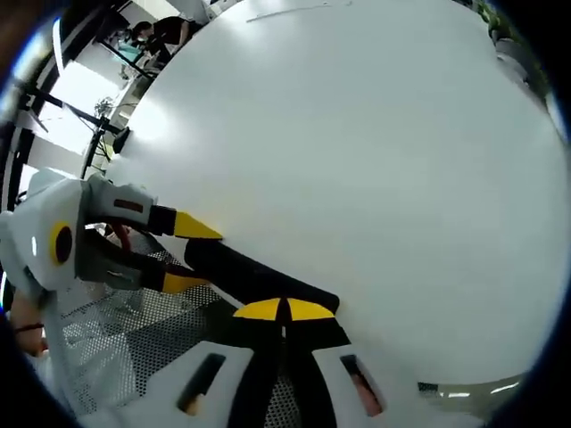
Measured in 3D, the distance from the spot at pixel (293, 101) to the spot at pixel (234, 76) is 15.0 cm.
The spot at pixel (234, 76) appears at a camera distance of 24.1 cm.
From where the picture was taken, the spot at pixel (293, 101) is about 18.1 cm away.
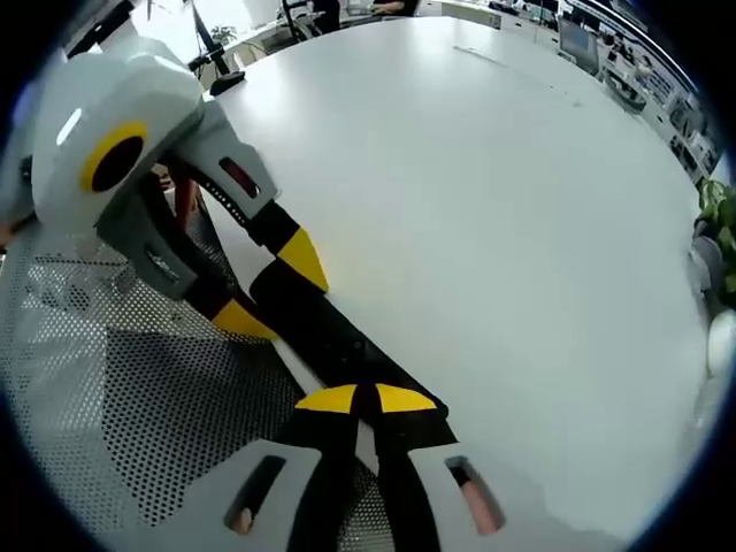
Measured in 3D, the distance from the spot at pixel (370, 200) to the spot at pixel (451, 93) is 22.6 cm.
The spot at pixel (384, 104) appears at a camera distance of 24.6 cm.
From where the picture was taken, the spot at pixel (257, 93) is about 32.6 cm away.
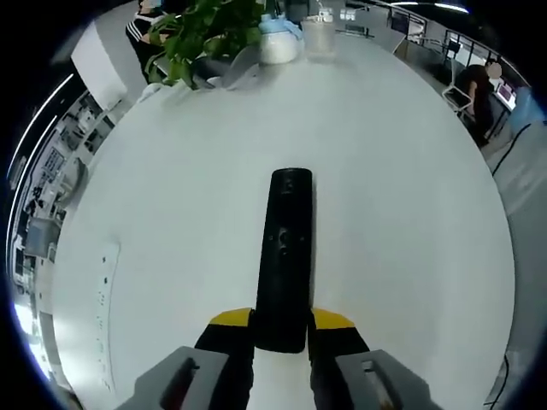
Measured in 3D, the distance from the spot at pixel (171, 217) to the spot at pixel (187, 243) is 4.6 cm.
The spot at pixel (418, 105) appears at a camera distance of 22.9 cm.
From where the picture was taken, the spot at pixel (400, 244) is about 14.1 cm away.
